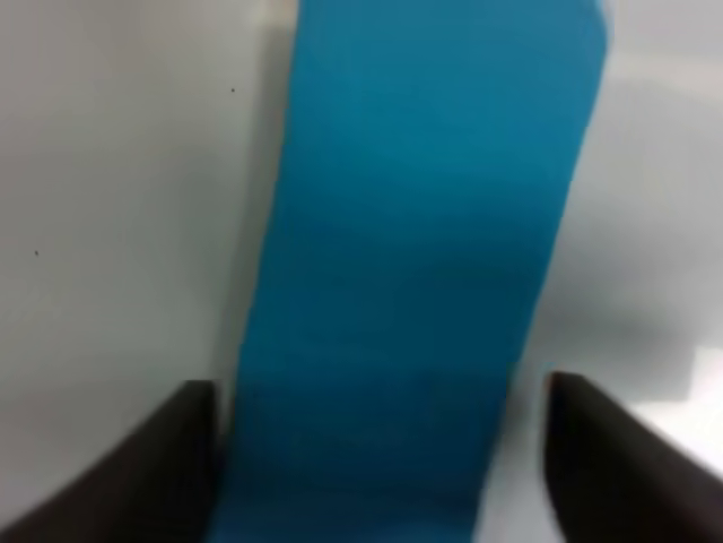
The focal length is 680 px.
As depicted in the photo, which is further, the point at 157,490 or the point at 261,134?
the point at 261,134

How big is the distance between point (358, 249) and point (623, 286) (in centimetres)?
5.4

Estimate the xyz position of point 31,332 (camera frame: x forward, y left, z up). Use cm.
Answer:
(14.0, 6.6, -1.1)

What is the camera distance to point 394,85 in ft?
0.387

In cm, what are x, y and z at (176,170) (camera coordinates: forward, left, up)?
(13.5, 3.6, 2.1)

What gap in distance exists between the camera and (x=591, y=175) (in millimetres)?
132

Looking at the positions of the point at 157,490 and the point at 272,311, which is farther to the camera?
the point at 272,311

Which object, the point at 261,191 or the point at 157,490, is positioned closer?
the point at 157,490

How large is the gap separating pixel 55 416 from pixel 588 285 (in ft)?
0.366

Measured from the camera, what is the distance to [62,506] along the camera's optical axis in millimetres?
81

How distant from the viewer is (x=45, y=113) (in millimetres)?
134

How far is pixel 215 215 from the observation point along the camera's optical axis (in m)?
0.136

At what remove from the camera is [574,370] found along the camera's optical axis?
0.138 metres

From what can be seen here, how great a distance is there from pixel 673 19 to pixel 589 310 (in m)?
0.056

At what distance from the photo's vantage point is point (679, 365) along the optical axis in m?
0.136

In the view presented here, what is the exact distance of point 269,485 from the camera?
13.1 cm
